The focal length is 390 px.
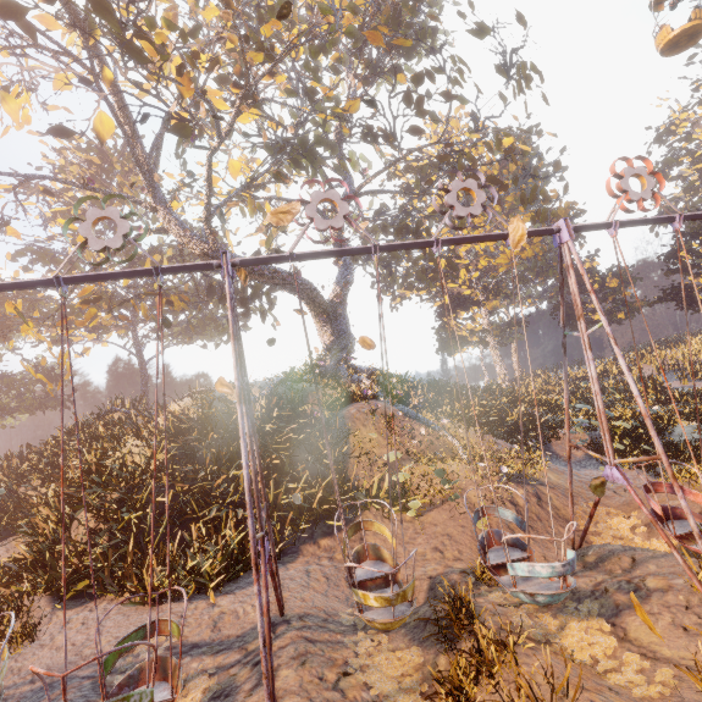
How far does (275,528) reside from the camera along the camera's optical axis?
9526mm

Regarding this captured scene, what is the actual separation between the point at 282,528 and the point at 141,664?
513 centimetres

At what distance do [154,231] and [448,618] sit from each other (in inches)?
728

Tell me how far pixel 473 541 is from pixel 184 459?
339 inches

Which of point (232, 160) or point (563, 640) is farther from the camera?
point (232, 160)

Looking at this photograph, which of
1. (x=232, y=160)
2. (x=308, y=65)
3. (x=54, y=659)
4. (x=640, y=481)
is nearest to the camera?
(x=54, y=659)

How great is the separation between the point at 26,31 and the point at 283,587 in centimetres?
1937

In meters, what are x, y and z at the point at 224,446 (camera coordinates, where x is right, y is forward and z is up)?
(-3.73, 11.36, -2.80)

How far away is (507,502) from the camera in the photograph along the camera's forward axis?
10.4m

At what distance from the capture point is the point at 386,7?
78.3 ft

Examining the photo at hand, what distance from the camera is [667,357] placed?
38.0m

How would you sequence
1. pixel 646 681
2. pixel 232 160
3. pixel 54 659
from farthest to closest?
pixel 232 160 > pixel 54 659 > pixel 646 681

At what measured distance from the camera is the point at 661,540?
28.8ft

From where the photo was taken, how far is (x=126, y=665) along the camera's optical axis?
6.35 meters

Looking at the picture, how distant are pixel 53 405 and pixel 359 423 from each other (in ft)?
132

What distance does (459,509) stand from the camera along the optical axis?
10272mm

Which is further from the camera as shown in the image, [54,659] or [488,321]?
[488,321]

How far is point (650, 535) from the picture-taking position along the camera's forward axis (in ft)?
30.0

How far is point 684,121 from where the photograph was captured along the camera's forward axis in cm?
5358

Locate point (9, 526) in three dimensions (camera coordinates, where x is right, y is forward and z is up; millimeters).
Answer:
(-14254, 16008, -7343)

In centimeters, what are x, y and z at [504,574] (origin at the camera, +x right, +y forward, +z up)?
(285, 719, -416)

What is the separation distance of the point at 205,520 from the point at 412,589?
6.75 meters
